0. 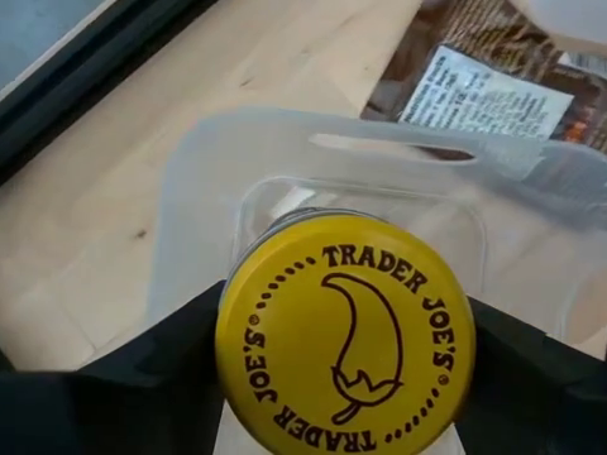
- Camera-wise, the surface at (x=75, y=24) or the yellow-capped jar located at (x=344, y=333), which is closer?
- the yellow-capped jar located at (x=344, y=333)
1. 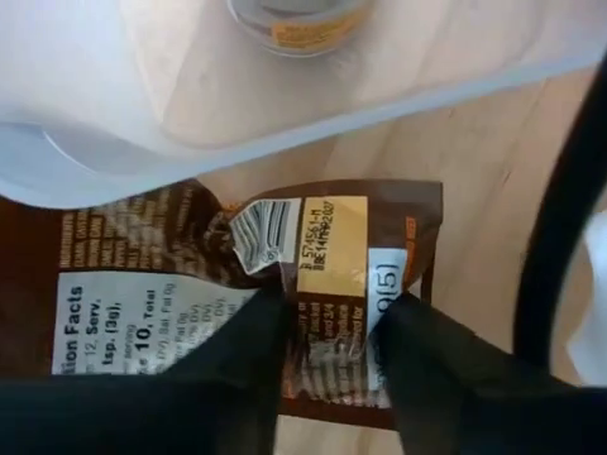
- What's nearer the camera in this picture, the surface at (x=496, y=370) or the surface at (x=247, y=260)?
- the surface at (x=496, y=370)
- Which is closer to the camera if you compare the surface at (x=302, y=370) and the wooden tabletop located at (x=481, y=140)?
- the surface at (x=302, y=370)
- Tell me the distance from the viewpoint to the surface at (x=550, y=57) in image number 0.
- 0.183 metres
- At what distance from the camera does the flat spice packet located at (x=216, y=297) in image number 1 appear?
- 0.101 metres
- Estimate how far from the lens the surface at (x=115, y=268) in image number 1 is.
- 0.100 metres
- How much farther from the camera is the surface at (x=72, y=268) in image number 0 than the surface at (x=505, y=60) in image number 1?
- 0.094 metres
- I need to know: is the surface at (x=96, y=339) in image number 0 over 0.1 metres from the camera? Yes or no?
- yes
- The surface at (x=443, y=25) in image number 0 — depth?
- 0.192 metres
